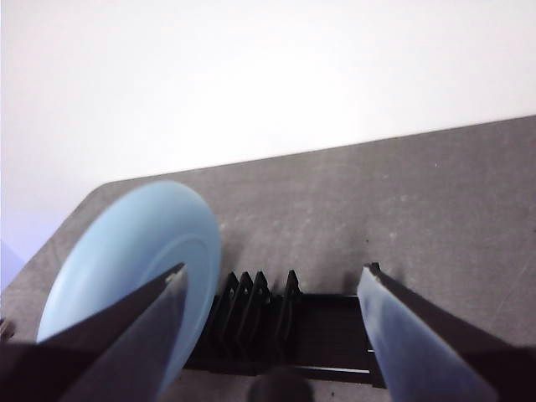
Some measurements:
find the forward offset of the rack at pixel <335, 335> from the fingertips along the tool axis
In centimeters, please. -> Approximately 28.1 cm.
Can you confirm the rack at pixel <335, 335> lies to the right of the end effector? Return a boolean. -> true
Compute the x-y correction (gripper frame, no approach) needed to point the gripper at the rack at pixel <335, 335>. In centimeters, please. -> Right: 8.0 cm, down: 27.2 cm.
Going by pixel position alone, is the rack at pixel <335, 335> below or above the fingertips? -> Below.
